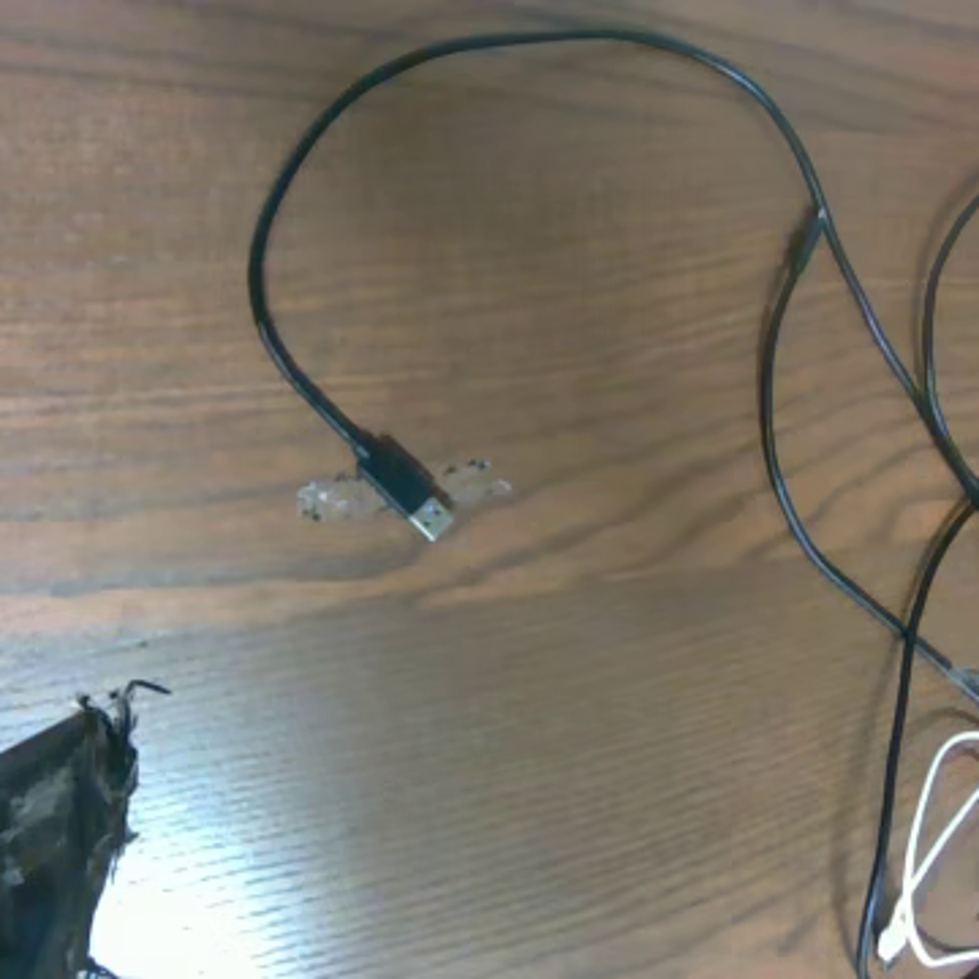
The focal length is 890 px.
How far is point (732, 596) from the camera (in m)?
0.39
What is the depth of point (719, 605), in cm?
38.6
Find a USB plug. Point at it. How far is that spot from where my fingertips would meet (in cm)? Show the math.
Where the fingertips would meet: at (546, 809), depth: about 9.5 cm
USB plug: at (390, 466), depth: about 33.2 cm
Forward = object depth - fingertip depth = 33.2 - 9.5 = 23.7 cm
Right of the fingertips: about -5.9 cm
Down from the fingertips: about -4.2 cm
Straight-line distance = sqrt(forward^2 + right^2 + down^2) = sqrt(23.7^2 + (-5.9)^2 + (-4.2)^2) = 24.8 cm
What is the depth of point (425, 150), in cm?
34.2
